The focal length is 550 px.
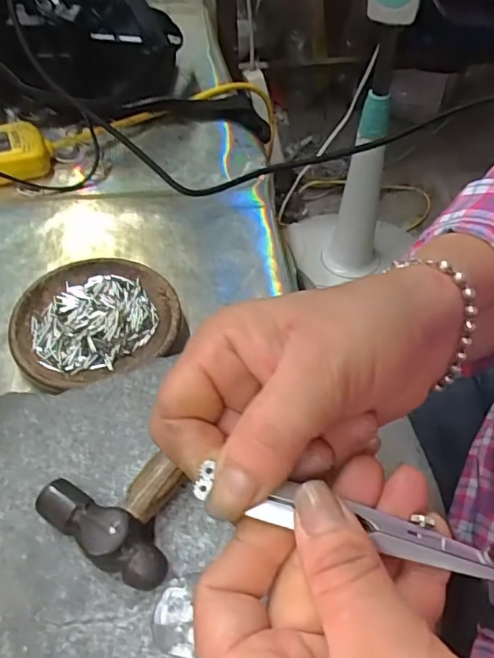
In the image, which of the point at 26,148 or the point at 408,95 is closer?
the point at 26,148

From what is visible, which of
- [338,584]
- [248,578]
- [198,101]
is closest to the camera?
[338,584]

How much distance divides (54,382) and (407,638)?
27.3 cm

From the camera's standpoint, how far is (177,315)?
380mm

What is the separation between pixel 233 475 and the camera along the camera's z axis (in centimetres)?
17.2

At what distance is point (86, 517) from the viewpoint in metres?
0.236

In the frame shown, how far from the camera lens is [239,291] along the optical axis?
415 mm

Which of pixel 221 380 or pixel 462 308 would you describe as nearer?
pixel 221 380

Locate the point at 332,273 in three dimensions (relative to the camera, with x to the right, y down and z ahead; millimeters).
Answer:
(165, -106, 1052)

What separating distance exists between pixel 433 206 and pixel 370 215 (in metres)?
0.173

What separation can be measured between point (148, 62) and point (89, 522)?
0.524 m

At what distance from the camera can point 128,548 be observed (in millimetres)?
228

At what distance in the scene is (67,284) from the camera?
0.402m

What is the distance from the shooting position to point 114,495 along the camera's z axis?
26.1 cm

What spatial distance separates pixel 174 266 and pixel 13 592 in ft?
0.846

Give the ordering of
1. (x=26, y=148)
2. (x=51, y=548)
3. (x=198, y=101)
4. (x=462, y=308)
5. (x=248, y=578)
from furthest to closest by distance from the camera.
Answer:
1. (x=198, y=101)
2. (x=26, y=148)
3. (x=51, y=548)
4. (x=462, y=308)
5. (x=248, y=578)

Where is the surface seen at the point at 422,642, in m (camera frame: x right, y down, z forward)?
(0.043, 0.076, 0.131)

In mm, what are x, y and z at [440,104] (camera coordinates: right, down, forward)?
(518, -603, 1468)

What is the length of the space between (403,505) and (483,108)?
1.463 meters

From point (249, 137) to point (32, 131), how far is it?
209mm

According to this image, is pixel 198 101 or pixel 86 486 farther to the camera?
pixel 198 101

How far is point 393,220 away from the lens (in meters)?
1.262

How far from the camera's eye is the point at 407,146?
1381 millimetres
